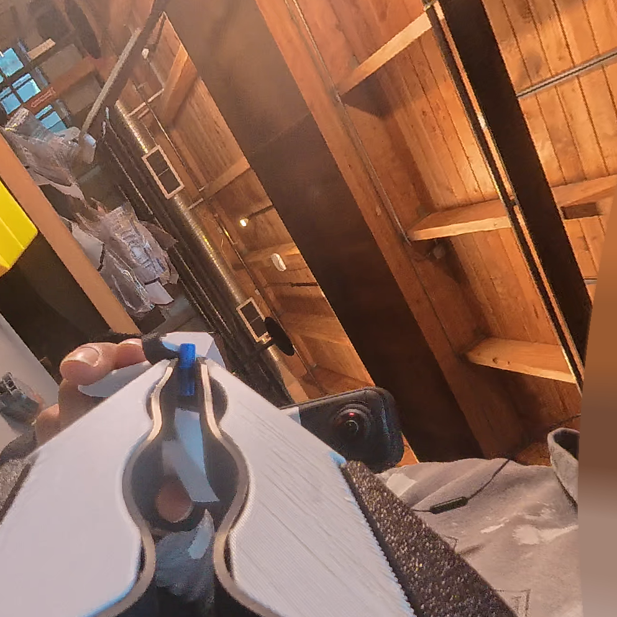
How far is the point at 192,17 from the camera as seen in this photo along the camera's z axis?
421.1cm

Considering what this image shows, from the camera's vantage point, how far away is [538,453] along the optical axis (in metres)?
4.760

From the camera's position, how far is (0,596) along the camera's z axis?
5.5cm

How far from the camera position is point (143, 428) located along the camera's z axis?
0.096 metres

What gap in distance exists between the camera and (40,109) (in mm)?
4931

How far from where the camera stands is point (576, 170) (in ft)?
11.131

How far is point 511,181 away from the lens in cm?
310.9

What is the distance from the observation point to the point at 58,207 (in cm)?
81.4
